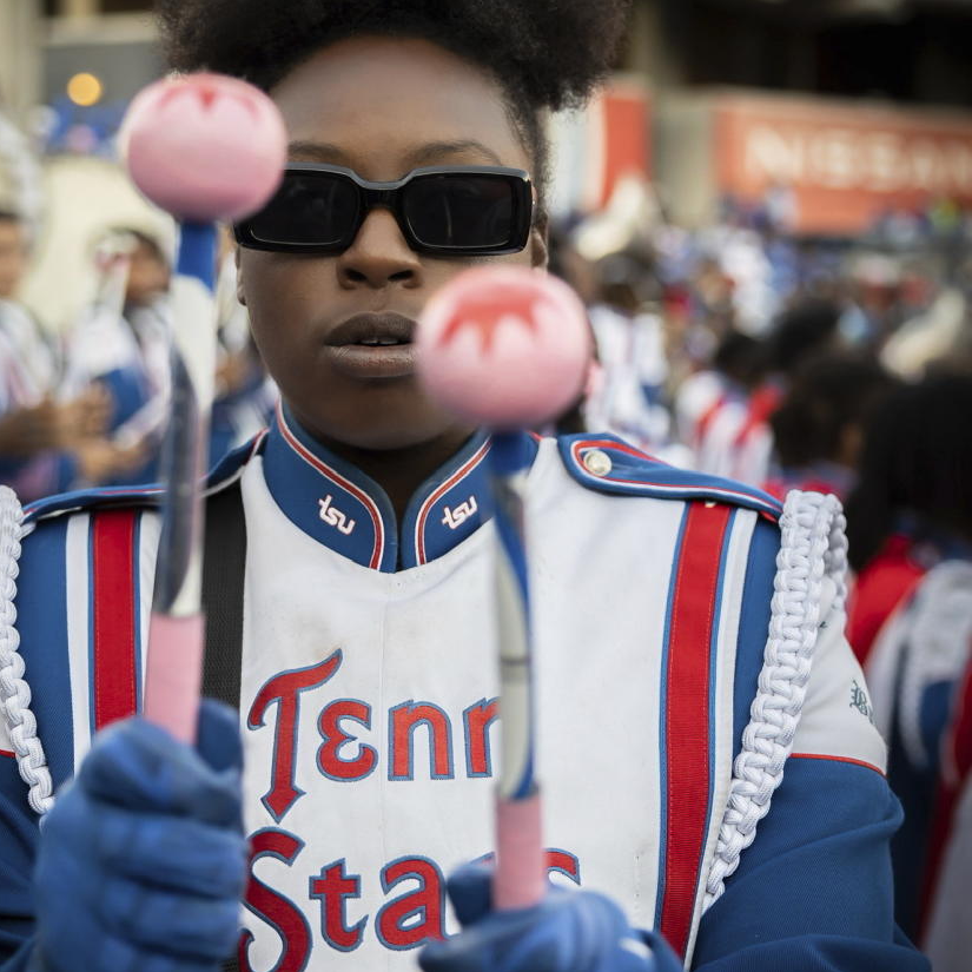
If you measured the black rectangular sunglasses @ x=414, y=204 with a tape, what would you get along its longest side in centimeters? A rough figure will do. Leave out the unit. 14
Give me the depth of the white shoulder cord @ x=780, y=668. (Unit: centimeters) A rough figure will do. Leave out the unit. 130
